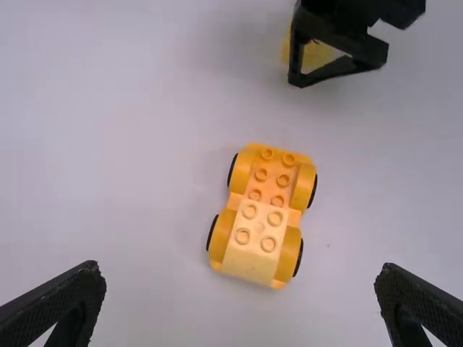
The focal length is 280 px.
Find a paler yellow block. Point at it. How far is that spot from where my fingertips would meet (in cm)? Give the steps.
Where the fingertips would meet: at (239, 278), depth ≈ 9.5 cm
Paler yellow block: at (255, 245), depth ≈ 16.8 cm
Forward = object depth - fingertip depth = 16.8 - 9.5 = 7.3 cm
Right of the fingertips ≈ 1.0 cm
Down from the fingertips ≈ 0.7 cm
Distance = sqrt(forward^2 + right^2 + down^2) = sqrt(7.3^2 + 1.0^2 + 0.7^2) = 7.4 cm
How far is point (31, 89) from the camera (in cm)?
25.4
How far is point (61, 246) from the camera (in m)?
0.206
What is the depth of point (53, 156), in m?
0.231
